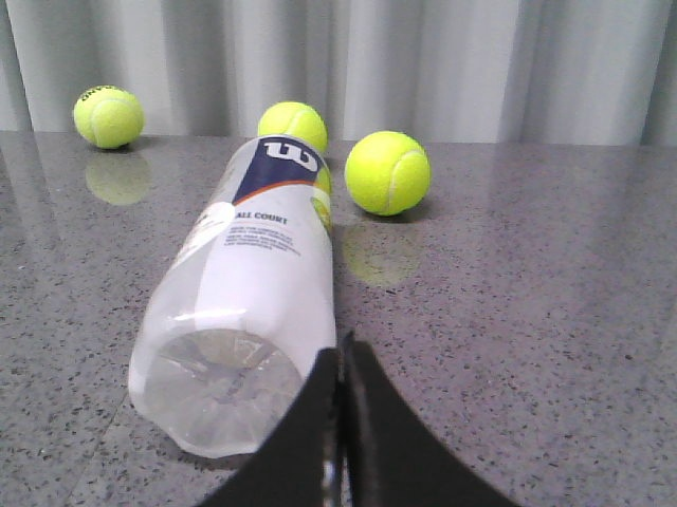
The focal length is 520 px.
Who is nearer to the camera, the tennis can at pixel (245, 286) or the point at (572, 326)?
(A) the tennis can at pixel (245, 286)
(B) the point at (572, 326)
(A) the tennis can at pixel (245, 286)
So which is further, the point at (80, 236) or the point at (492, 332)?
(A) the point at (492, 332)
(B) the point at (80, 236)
(B) the point at (80, 236)
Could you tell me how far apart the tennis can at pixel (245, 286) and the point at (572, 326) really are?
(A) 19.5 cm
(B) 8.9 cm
(A) 19.5 cm
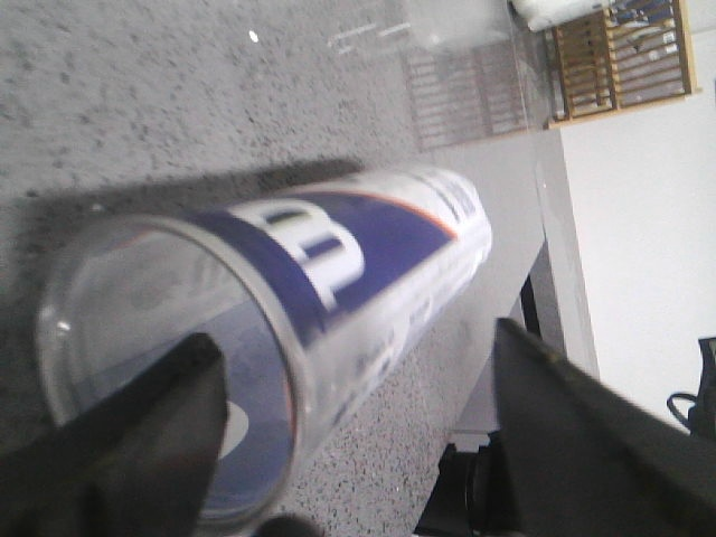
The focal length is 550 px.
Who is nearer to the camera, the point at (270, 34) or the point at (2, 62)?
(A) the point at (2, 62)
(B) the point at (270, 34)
(A) the point at (2, 62)
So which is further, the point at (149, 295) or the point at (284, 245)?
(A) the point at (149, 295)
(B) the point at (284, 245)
(A) the point at (149, 295)
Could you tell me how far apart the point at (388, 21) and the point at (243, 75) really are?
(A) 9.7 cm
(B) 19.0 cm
(B) 19.0 cm
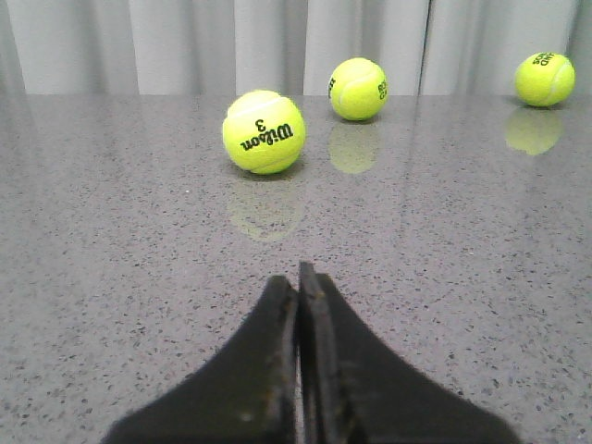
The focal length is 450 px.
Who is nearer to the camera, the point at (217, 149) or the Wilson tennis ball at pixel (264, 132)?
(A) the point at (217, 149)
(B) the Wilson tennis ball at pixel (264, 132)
(B) the Wilson tennis ball at pixel (264, 132)
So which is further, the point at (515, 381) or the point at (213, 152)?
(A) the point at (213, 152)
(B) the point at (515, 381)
(A) the point at (213, 152)
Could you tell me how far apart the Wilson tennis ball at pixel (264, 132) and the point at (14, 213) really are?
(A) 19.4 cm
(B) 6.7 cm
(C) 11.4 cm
(A) 19.4 cm
